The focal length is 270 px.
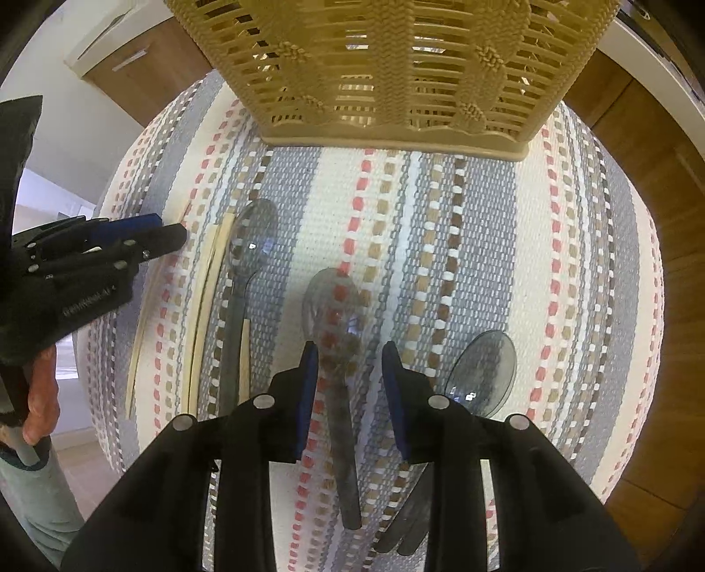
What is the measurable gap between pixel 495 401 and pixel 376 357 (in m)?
0.064

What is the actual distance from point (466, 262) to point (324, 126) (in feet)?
0.332

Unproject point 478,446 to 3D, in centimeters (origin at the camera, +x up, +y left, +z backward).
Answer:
(-4.7, -3.7, -6.3)

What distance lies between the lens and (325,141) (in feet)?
0.442

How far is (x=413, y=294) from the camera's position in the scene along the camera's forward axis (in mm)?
120

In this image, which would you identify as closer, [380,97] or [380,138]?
[380,97]

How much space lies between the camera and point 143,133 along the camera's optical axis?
167 mm

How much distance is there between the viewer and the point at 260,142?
0.468ft

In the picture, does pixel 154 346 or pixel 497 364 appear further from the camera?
pixel 154 346

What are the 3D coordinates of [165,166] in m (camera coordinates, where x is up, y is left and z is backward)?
(0.090, 0.140, -0.154)

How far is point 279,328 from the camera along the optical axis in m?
0.127

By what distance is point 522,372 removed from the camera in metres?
0.108

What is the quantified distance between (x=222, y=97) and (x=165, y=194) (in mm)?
88

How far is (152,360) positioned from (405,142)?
20.0cm

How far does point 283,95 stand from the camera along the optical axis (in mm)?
106

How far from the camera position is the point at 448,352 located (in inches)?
4.53
